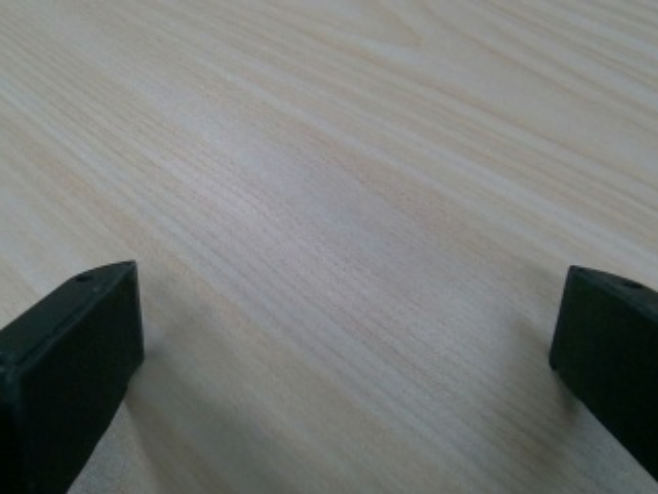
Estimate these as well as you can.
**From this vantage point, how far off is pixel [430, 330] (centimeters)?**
Approximately 10.3 centimeters.

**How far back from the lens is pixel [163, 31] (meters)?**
Close to 0.146 meters.

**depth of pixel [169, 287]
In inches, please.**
Approximately 4.1 inches.

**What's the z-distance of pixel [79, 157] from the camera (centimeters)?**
About 12.1 centimeters.

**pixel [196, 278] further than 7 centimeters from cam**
Yes.

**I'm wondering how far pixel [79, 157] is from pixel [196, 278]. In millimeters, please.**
Best guess: 52 millimeters.

